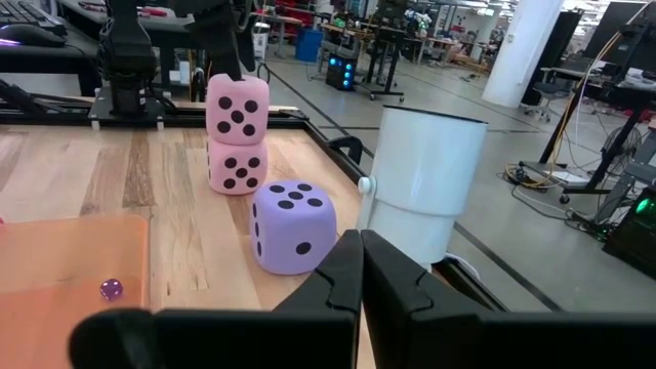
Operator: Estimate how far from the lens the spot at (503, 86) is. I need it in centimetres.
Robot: 492.3cm
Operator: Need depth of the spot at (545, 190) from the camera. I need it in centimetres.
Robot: 290.6cm
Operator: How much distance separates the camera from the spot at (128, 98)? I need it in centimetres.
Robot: 62.8cm
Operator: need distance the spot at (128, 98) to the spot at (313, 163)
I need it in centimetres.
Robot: 37.1cm
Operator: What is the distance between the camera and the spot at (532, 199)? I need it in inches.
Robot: 106.8in
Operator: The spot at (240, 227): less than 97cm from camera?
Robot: Yes
